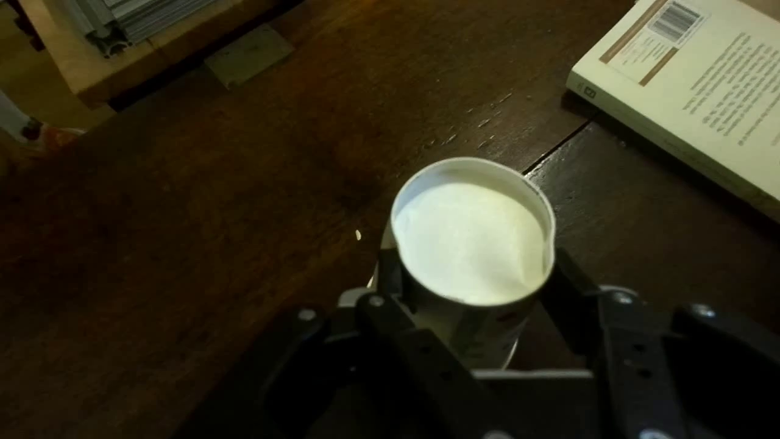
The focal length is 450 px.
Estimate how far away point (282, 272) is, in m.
0.323
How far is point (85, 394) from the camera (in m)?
0.300
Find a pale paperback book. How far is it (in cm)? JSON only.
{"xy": [678, 74], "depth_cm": 33.0}
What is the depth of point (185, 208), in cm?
36.3
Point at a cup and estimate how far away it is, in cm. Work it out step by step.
Location: (467, 252)
Edges: (389, 220), (538, 291)
Span in the image = sqrt((538 - 389)^2 + (291 - 220)^2) = 165 px
Actual span: about 5.5 cm
Distance from the camera = focal length * actual span / span in the image = 450 * 5.5 / 165 = 15.0 cm
